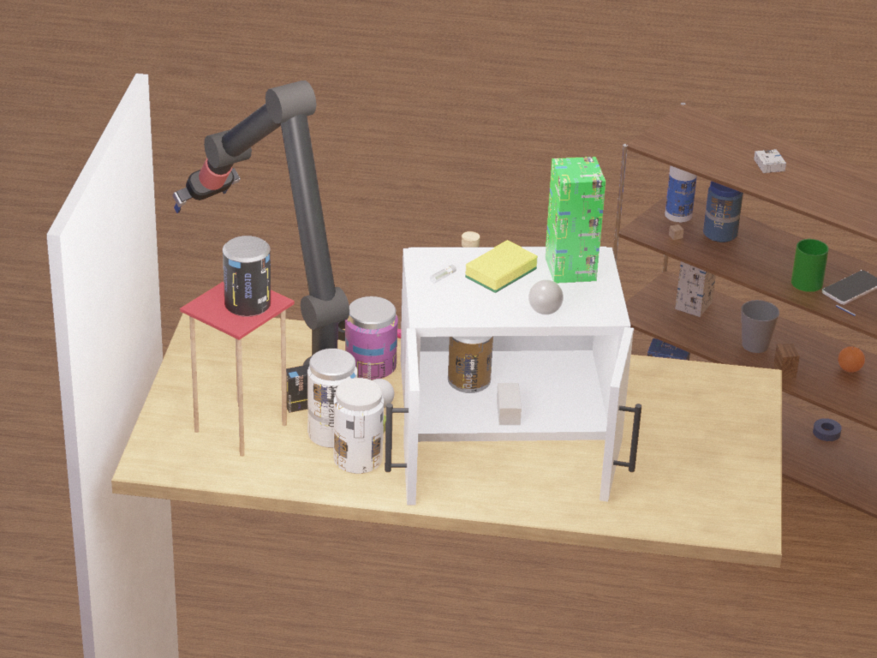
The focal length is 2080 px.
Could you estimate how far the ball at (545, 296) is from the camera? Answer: 10.9 ft.
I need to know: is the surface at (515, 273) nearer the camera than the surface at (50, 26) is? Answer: Yes.
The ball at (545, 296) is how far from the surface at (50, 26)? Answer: 12.5 ft.
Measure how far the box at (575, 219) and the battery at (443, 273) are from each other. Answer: 0.8 ft.
